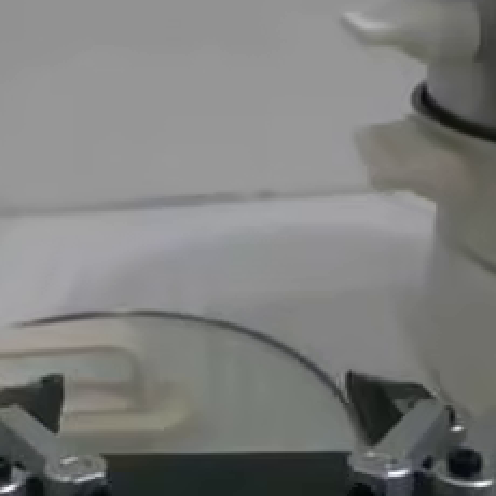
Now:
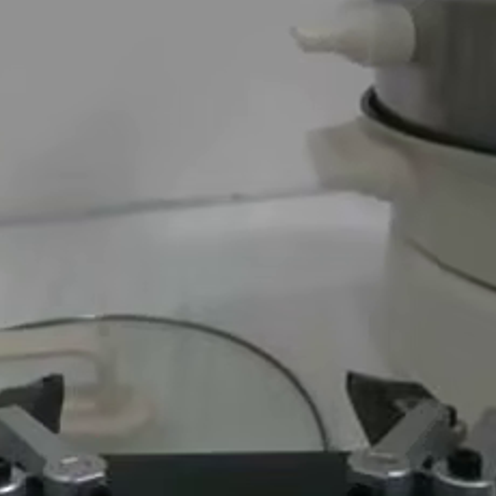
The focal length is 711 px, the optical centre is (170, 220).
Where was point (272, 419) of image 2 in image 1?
[308, 420]
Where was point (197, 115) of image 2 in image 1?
[227, 110]
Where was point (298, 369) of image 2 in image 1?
[333, 373]
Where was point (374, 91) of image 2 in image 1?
[425, 88]
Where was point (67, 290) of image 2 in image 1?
[93, 283]
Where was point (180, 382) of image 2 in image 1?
[212, 382]
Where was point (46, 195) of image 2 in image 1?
[70, 186]
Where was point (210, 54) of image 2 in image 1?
[243, 48]
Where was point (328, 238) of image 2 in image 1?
[359, 239]
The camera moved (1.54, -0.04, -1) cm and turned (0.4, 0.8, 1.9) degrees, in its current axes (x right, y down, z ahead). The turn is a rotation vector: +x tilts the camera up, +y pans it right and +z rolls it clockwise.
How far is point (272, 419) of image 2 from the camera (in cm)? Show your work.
Match in image 1: (308, 420)
Lens distortion: small
Without the rotation = (308, 420) rotated by (-0.4, -0.8, -1.9) degrees = (305, 420)
Shift in x = 305 - 272 = 33 px
Pixels from centre = 305 - 170 = 135 px
Depth = (focal length * move right - pixels from centre * move ahead) / shift = (711 * 1.54 - 135 * (-1)) / 33 = (1094.94 - (-135)) / 33 = 1229.94 / 33 = 37.3 cm
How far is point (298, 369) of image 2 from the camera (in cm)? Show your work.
Match in image 1: (333, 373)
Lens distortion: small
Without the rotation = (333, 373) rotated by (-0.4, -0.8, -1.9) degrees = (328, 372)
Shift in x = 328 - 298 = 30 px
Pixels from centre = 328 - 170 = 158 px
Depth = (focal length * move right - pixels from centre * move ahead) / shift = (711 * 1.54 - 158 * (-1)) / 30 = (1094.94 - (-158)) / 30 = 1252.94 / 30 = 41.8 cm
